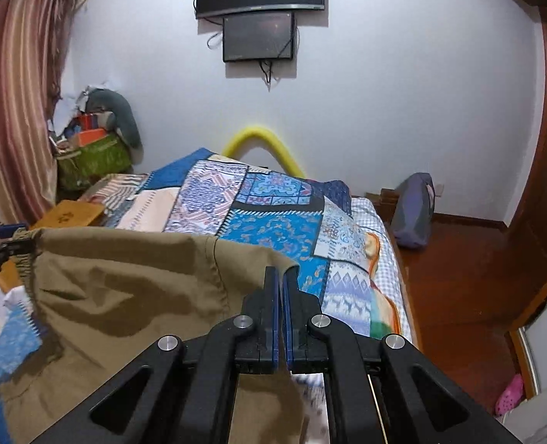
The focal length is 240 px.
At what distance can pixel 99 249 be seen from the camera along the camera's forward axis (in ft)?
0.521

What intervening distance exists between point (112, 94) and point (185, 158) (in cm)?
110.0

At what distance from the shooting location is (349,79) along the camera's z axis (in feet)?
3.603

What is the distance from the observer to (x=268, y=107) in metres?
1.276

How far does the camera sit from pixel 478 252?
3.923 ft

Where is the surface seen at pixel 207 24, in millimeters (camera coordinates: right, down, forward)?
(-400, -1174, 1008)

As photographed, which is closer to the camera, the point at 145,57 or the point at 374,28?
the point at 374,28

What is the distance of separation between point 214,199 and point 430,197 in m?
1.244

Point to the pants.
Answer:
[130,281]

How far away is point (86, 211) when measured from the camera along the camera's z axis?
0.699 metres

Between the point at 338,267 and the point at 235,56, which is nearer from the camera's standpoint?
the point at 338,267

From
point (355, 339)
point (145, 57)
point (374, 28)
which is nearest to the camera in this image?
point (355, 339)

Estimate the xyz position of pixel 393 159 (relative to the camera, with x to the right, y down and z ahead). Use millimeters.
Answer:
(749, -387, 1315)

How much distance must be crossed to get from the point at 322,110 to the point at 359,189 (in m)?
0.567

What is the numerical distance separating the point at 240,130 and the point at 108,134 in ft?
3.133

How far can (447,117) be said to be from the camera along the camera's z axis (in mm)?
1073

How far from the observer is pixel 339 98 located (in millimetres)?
1174

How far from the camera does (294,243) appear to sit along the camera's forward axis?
1.553 ft
